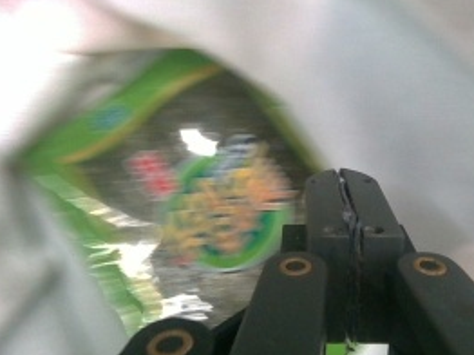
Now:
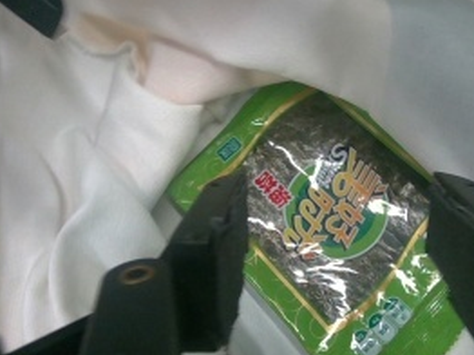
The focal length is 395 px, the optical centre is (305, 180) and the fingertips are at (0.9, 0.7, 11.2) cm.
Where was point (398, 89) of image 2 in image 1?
[318, 85]
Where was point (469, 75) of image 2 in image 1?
[397, 85]
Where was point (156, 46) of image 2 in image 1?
out of view
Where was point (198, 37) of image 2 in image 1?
out of view
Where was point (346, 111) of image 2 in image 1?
[257, 101]
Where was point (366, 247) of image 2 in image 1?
[249, 259]
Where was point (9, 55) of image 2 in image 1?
out of view
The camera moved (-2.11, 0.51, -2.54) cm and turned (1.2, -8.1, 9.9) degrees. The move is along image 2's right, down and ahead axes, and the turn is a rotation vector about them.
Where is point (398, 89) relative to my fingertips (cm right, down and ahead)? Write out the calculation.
In image 1: (318, 85)
Lens distortion: small
Without the rotation = (318, 85) rotated by (-1.2, 8.1, -9.9) degrees = (358, 87)
Parallax in x = 358 - 398 = -40 px
Pixels from centre = 358 - 305 = 53 px
Depth = (focal length × move right - pixels from centre × move ahead) / parallax = (395 × (-2.11) - 53 × (-2.54)) / (-40) = (-833.45 - (-134.62)) / (-40) = -698.83 / (-40) = 17.5 cm
Right of the camera = (x - centre x) × depth / focal length = (398 - 305) × 17.5 / 395 = 4.1 cm
Down from the camera = (y - centre y) × depth / focal length = (89 - 180) × 17.5 / 395 = -4.0 cm
From the fingertips = (right, down, depth) - fingertips = (4.1, -4.0, 17.5) - (0.9, 0.7, 11.2) = (3.2, -4.7, 6.3) cm
Is that point where the fingertips would close? no
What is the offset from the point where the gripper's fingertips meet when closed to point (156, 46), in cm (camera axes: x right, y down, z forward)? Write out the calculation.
In image 1: out of view, so can't triangulate
Estimated depth ≈ 18.6 cm
Right of the camera = (x - centre x) × depth / focal length = (156 - 305) × 18.6 / 395 = -7.0 cm
Down from the camera = (y - centre y) × depth / focal length = (46 - 180) × 18.6 / 395 = -6.3 cm
From the fingertips = (right, down, depth) - fingertips = (-7.0, -6.3, 18.6) - (0.9, 0.7, 11.2) = (-7.9, -7.0, 7.4) cm
Is that point where the fingertips would close? no
